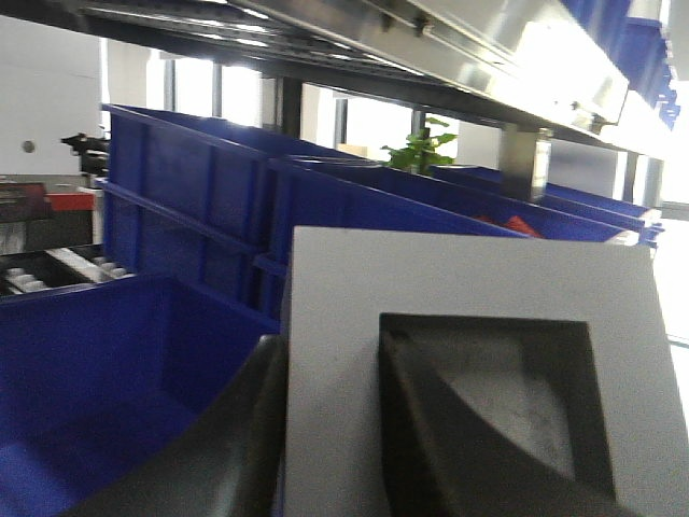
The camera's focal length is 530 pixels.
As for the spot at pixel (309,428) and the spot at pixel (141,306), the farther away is the spot at pixel (141,306).
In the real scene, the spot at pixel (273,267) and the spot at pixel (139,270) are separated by 402 mm, point to point.
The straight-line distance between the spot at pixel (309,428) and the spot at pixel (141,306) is 616 mm.
